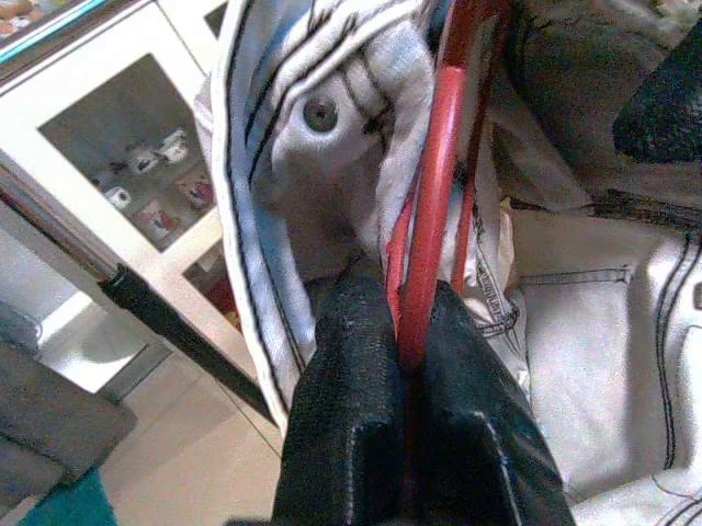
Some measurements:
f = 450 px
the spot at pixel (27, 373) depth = 95.2 cm
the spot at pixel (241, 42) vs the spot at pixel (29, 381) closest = the spot at pixel (241, 42)
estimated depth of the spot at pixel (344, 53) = 8.4 cm
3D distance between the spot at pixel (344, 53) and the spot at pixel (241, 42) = 2.0 cm
